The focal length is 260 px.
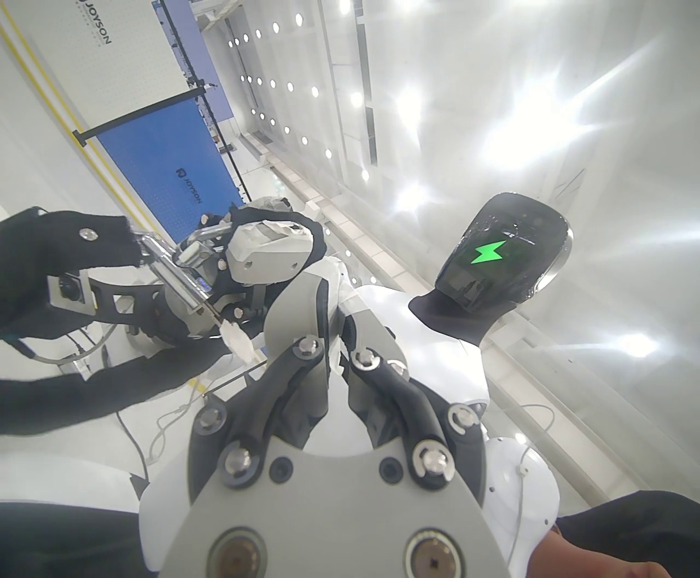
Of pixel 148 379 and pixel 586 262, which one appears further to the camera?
pixel 586 262

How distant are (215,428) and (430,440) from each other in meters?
0.056

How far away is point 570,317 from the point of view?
4064 millimetres

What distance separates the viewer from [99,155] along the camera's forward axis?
7.116ft

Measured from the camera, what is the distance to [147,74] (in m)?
1.944

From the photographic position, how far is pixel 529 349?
4.922 m

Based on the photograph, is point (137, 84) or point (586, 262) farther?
point (586, 262)

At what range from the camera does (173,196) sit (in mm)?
2605

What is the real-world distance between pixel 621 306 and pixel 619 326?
0.334 m

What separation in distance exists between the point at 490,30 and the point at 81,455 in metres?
5.543

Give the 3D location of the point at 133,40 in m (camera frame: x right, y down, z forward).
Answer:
(-1.570, -1.883, 1.775)

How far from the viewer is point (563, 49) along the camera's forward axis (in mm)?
2729

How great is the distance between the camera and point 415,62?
4.182 m

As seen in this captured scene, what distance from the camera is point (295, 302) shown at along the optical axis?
107 millimetres

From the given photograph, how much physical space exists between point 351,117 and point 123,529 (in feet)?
22.428

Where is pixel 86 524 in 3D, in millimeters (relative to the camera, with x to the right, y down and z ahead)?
(-600, 558, 539)

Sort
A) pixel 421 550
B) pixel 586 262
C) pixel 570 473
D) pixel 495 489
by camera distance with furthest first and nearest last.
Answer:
pixel 570 473 → pixel 586 262 → pixel 495 489 → pixel 421 550

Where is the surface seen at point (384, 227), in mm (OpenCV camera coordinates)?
(1150, -1551, 6696)

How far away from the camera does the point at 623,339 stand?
3.512m

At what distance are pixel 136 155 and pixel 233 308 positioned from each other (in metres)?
3.002

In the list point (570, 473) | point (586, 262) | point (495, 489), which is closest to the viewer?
point (495, 489)

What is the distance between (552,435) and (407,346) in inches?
231.58

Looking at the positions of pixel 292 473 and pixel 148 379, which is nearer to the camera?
pixel 292 473
